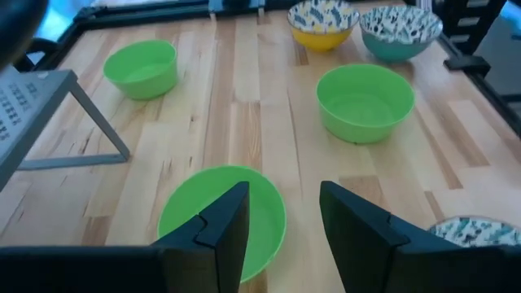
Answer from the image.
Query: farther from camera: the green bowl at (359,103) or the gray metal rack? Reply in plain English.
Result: Out of the green bowl at (359,103) and the gray metal rack, the one further from the camera is the green bowl.
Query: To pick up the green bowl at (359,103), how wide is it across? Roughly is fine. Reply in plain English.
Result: Measured across, the green bowl at (359,103) comes to 12 cm.
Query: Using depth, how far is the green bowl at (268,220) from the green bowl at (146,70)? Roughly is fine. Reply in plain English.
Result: The green bowl at (268,220) and the green bowl at (146,70) are 36 cm apart.
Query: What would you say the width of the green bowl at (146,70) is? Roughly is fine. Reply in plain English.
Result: The green bowl at (146,70) is roughly 12 cm across.
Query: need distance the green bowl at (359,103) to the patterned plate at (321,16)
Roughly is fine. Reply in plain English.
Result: The straight-line distance between the green bowl at (359,103) and the patterned plate at (321,16) is 22 cm.
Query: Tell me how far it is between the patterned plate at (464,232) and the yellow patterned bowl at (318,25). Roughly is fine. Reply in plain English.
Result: The distance from the patterned plate at (464,232) to the yellow patterned bowl at (318,25) is 42 cm.
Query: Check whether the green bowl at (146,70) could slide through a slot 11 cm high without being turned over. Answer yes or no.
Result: Yes
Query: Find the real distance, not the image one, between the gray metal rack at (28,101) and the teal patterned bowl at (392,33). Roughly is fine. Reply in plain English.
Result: The teal patterned bowl at (392,33) lies at a distance from the gray metal rack at (28,101) of about 52 cm.
